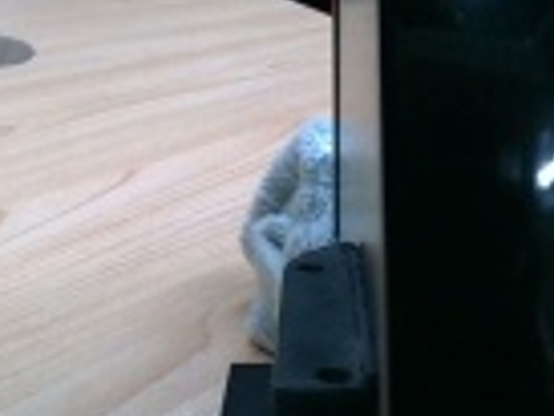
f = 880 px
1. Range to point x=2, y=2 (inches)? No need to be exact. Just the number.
22
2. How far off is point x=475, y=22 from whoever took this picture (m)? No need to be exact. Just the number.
0.06
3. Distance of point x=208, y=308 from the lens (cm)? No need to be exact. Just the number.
30
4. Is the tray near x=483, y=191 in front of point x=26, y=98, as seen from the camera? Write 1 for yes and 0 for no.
1
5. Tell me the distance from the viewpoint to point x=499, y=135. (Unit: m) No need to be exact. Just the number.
0.06
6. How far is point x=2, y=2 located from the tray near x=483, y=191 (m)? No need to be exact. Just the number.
0.54
